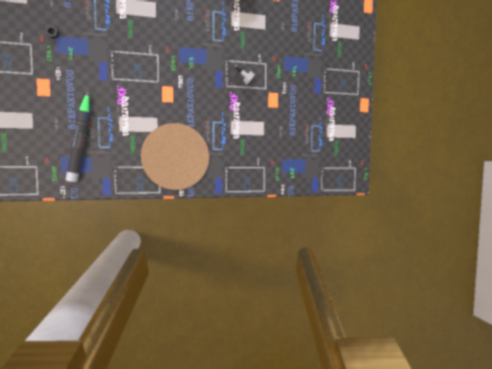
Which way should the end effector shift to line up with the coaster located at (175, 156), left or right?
left
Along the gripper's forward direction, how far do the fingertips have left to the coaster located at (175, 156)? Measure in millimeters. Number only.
288
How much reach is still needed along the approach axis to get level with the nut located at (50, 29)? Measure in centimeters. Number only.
30.9
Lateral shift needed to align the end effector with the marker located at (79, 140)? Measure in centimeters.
left by 20.6
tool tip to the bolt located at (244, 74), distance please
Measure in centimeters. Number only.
34.4
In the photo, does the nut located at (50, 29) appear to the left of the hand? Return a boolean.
True
